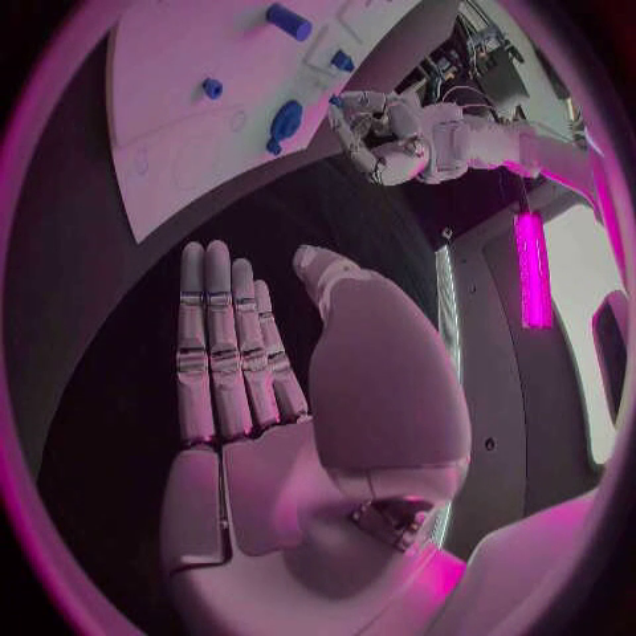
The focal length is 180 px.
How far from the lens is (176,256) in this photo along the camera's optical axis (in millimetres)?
224

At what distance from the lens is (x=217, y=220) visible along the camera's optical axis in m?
0.278

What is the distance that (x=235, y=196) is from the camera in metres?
0.297

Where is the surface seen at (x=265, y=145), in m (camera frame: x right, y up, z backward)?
(-0.078, 0.223, -0.231)

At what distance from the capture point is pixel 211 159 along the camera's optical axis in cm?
16.5

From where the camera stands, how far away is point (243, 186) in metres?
0.306

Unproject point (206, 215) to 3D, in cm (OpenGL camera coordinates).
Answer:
(-18.5, 14.0, -25.4)

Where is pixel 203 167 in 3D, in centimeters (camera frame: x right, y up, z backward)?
(-13.5, 14.6, -16.3)

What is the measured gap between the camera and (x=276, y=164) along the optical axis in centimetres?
36.5

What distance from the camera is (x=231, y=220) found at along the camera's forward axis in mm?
301

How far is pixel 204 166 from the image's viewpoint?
0.163 metres

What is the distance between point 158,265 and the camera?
0.202 meters
